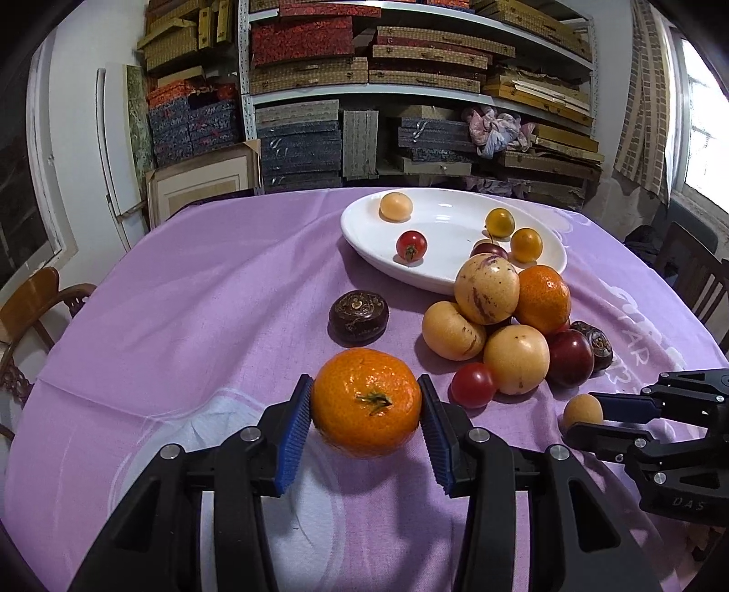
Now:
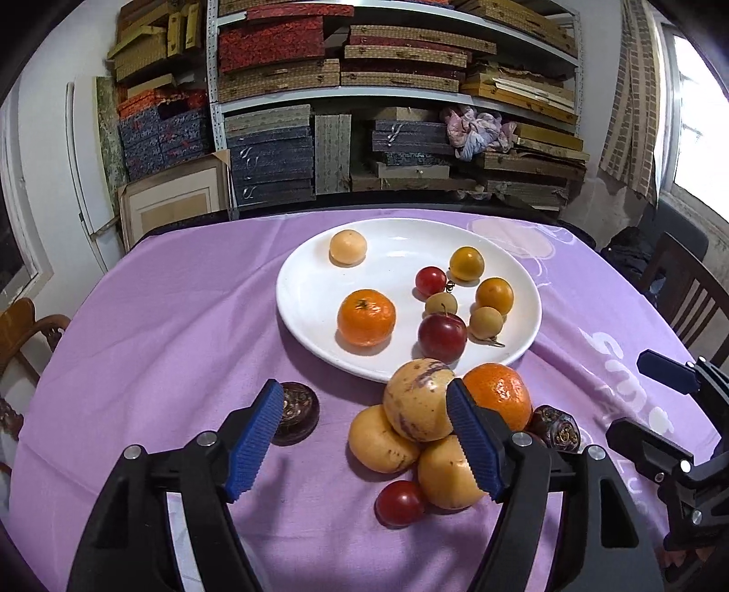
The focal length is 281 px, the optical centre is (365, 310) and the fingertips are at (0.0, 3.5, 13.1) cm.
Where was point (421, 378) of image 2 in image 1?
[488, 260]
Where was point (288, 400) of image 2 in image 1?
[362, 300]
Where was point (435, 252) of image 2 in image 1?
[471, 216]
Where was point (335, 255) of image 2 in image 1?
[385, 211]
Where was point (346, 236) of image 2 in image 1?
[396, 196]
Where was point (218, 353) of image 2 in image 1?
[280, 281]
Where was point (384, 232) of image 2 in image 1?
[425, 199]
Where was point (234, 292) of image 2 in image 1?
[289, 238]
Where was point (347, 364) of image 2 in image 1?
[414, 275]
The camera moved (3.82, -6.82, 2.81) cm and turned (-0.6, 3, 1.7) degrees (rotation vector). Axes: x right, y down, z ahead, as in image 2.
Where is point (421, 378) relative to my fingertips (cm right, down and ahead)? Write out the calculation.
In image 1: (488, 260)
Lens distortion: small
Corrected for the turn = (488, 260) rotated by (0.6, -3, -1.7) degrees = (470, 255)
Parallax in y = 255 - 378 = -123 px
Pixels from centre = 255 - 310 = -55 px
Depth = (focal length · move down - pixels from centre · move ahead) / parallax = (281 · (-6.82) - (-55) · 2.81) / (-123) = (-1916.42 - (-154.55)) / (-123) = -1761.87 / (-123) = 14.3 cm
Right of the camera ≈ 3.0 cm
Down from the camera ≈ 3.6 cm
From the fingertips = (right, down, depth) - fingertips = (3.0, 3.6, 14.3) - (0.0, 3.5, 13.1) = (3.0, 0.1, 1.2) cm
Between the fingers? maybe
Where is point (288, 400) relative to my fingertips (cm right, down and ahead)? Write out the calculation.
In image 1: (362, 300)
Lens distortion: small
Corrected for the turn = (362, 300) rotated by (0.6, -3, -1.7) degrees = (347, 297)
Parallax in y = 297 - 400 = -103 px
Pixels from centre = 297 - 310 = -13 px
Depth = (focal length · move down - pixels from centre · move ahead) / parallax = (281 · (-6.82) - (-13) · 2.81) / (-103) = (-1916.42 - (-36.53)) / (-103) = -1879.89 / (-103) = 18.3 cm
Right of the camera ≈ -5.4 cm
Down from the camera ≈ 6.2 cm
From the fingertips = (right, down, depth) - fingertips = (-5.4, 6.2, 18.3) - (0.0, 3.5, 13.1) = (-5.4, 2.7, 5.2) cm
Between the fingers? no
